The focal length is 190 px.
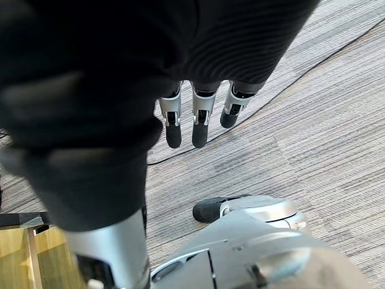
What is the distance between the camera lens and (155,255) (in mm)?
540

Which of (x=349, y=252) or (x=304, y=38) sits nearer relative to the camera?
(x=349, y=252)

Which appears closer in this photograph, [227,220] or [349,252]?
[227,220]

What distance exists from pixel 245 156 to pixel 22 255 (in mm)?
561

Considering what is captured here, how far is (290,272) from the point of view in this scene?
0.079 m

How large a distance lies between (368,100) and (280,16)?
2.101 feet

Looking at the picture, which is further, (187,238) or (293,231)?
(187,238)

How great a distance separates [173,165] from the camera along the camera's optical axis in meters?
0.596

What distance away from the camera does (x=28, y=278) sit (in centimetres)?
33.2

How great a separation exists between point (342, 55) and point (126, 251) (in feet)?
2.436

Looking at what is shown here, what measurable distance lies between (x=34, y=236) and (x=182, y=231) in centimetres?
35.0

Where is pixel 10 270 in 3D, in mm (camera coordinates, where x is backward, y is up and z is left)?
(-323, -235, 338)

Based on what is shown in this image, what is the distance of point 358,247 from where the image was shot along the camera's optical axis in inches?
17.24

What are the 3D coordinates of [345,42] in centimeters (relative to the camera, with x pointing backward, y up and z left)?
(-56.9, 30.5, -45.8)

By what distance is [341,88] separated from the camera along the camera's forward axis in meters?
0.539

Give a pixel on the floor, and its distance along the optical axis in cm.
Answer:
(318, 117), 53.4 cm

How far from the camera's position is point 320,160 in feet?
1.656

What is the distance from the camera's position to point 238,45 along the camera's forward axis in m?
0.074
